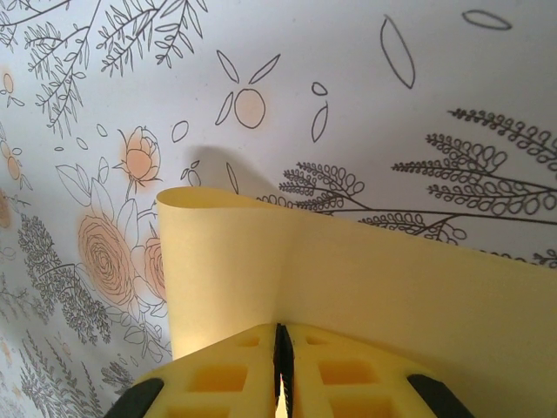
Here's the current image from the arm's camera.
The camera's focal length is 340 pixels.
| straight-line distance the paper located at (365, 279) to the spot at pixel (44, 144) | 14.3 cm |
| straight-line distance the spot at pixel (17, 161) to the spot at pixel (217, 162) | 13.1 cm |
| straight-line distance the spot at pixel (179, 252) to the spot at pixel (469, 143) | 7.5 cm |
